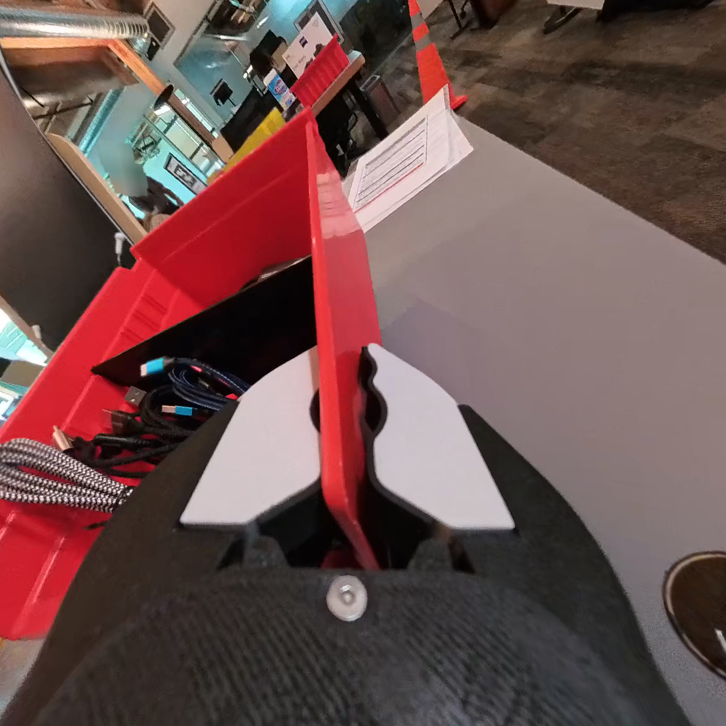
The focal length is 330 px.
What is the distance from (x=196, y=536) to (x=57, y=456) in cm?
16.4

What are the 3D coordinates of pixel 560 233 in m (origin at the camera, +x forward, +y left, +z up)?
(0.227, -0.129, 0.085)

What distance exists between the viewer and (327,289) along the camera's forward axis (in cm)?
11.7

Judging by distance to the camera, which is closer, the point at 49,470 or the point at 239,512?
the point at 239,512

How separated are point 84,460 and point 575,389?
0.841 feet

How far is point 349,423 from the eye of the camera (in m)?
0.09

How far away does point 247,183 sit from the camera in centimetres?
27.4

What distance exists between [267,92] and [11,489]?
273.1cm

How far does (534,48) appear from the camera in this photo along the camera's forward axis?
7.414 feet

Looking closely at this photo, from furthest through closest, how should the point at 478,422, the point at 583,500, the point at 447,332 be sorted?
the point at 447,332 > the point at 583,500 > the point at 478,422

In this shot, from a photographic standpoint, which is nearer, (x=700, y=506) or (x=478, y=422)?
(x=478, y=422)

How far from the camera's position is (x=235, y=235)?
30.8 centimetres

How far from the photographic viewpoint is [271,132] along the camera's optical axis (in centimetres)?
160.5

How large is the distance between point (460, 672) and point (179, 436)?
0.636 feet

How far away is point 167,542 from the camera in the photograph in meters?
0.06

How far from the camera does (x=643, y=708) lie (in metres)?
0.04

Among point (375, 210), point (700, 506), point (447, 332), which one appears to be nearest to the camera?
point (700, 506)

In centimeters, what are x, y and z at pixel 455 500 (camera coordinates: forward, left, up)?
(7.0, -1.9, -2.9)

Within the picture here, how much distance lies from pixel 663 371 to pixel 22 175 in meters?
0.69

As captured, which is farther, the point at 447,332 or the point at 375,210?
the point at 375,210

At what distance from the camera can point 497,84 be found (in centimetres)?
232.1

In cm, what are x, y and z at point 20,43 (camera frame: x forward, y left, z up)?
(333.4, 354.1, 329.4)

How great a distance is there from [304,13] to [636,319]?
344.2cm
